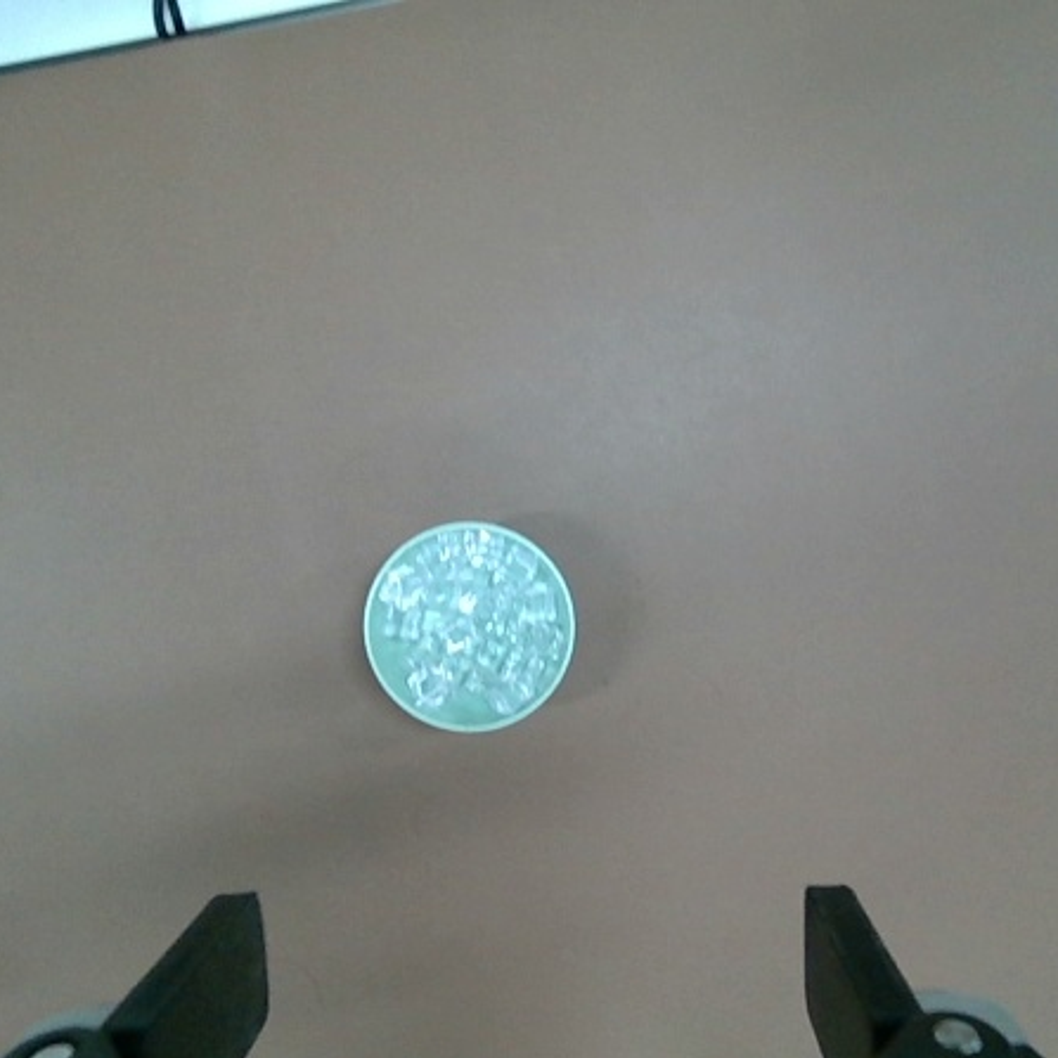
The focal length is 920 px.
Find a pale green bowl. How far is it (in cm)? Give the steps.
Pixel: (472, 626)
Opposite edges: (363, 627), (576, 627)
Span in pixels = 576 - 363 = 213 px
Physical span: about 13.7 cm
Depth = focal length * physical span / span in pixels = 920 * 13.7 / 213 = 59.2 cm
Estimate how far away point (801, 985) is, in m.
0.67
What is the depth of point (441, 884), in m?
0.65
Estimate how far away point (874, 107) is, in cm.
62.5
